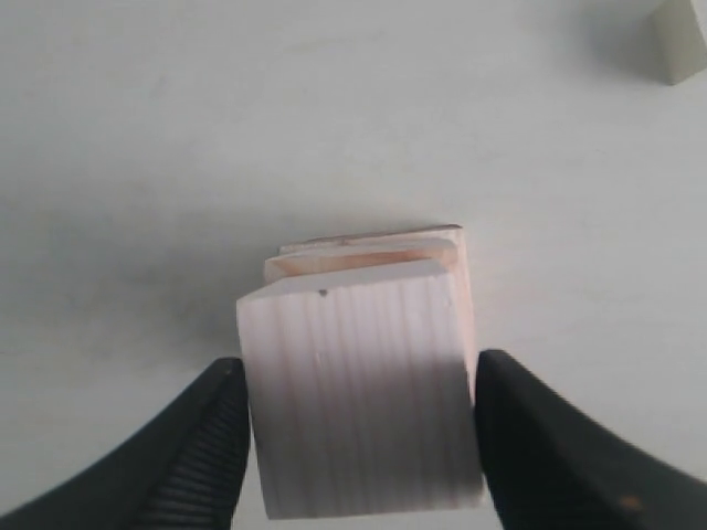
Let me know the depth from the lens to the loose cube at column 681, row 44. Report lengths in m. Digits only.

0.273

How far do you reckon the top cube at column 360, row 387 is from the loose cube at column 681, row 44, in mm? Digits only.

260

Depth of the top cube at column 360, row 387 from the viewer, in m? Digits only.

0.116

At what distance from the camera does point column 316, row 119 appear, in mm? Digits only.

307

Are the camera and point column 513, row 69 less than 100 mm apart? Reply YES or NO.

NO

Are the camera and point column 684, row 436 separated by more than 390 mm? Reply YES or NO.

NO

